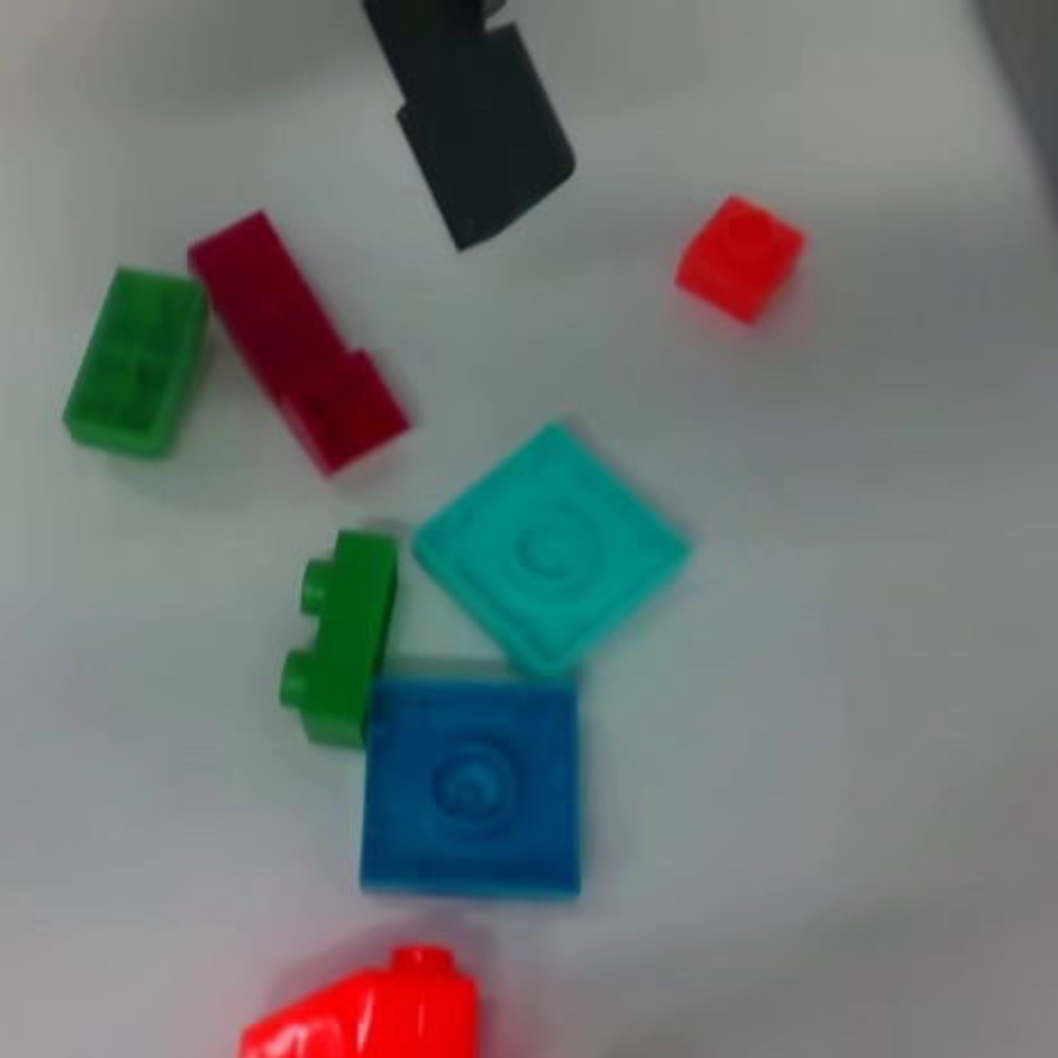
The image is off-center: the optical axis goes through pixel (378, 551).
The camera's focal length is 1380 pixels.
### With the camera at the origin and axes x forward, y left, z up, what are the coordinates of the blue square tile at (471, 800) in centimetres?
[20.6, -1.4, -3.6]

